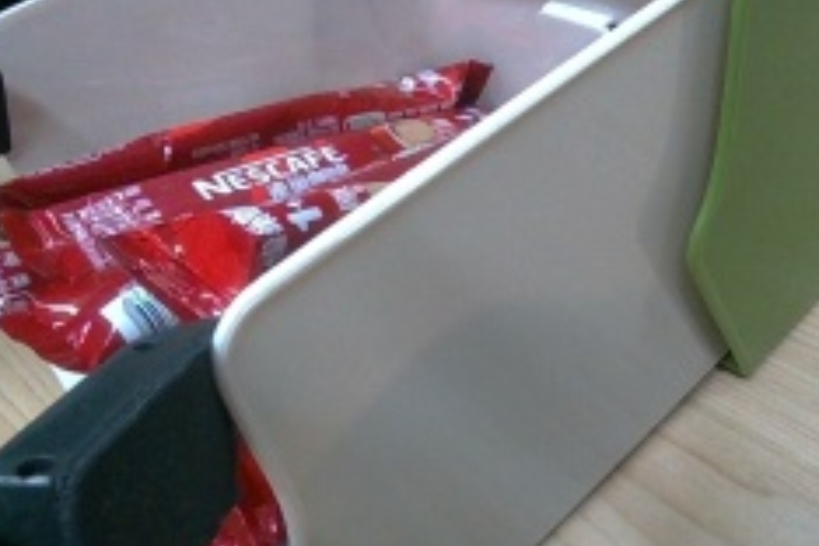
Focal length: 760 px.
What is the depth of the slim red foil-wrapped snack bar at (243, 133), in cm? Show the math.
Real size ≈ 13.1 cm
Endpoints: (1, 191), (488, 76)
Size in pixels = √((488 - 1)² + (191 - 76)²) = 500 px
Depth = focal length × real size / size in pixels = 760 × 13.1 / 500 = 19.9 cm
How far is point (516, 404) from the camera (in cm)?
14.3
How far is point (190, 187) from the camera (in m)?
0.177
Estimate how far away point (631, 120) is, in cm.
11.3
